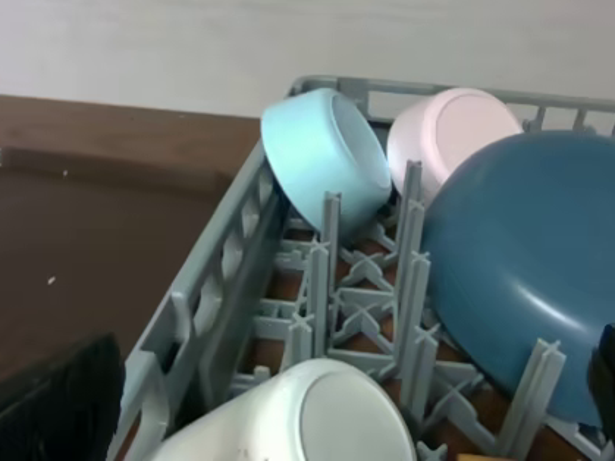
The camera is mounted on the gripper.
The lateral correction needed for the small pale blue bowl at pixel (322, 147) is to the left.
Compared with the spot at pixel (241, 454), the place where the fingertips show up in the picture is higher.
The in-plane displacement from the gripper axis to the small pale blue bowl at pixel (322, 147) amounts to 2.0 cm to the left and 3.3 cm down.
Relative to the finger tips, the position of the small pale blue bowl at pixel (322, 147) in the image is higher.
